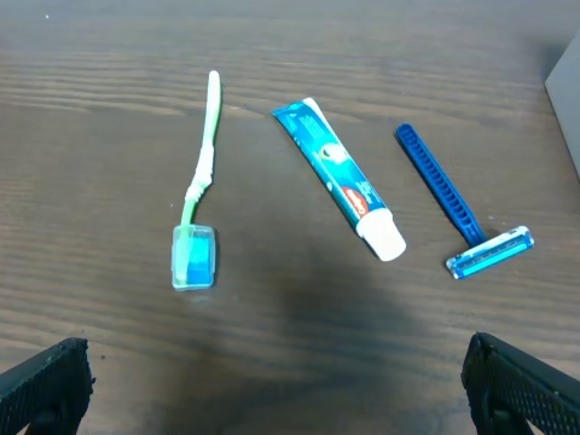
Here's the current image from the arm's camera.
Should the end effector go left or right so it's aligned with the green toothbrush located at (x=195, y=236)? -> Left.
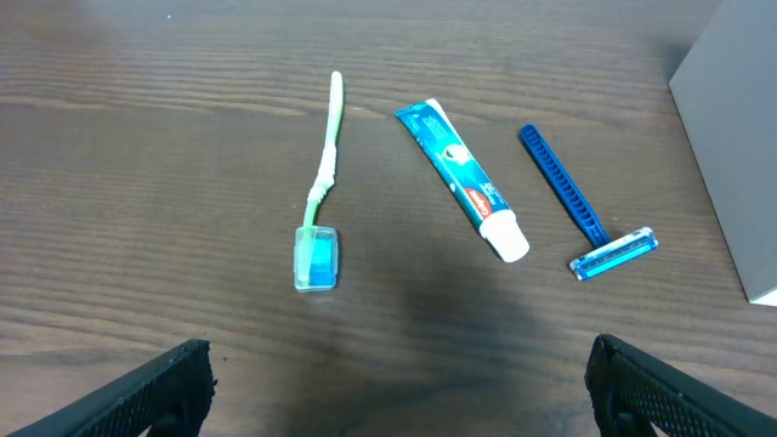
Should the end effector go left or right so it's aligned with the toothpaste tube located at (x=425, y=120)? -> Right.
